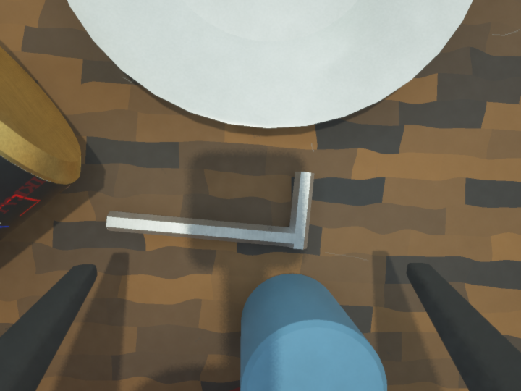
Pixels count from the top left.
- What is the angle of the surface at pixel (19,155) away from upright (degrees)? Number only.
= 24
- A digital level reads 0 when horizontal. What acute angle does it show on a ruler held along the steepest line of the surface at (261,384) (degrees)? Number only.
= 0
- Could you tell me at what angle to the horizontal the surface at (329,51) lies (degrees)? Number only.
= 29
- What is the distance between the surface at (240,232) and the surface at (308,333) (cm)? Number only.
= 5.4
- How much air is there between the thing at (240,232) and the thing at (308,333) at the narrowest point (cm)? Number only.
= 1.0
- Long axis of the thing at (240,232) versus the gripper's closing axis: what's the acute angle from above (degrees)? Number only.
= 6
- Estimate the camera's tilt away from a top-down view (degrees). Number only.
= 3
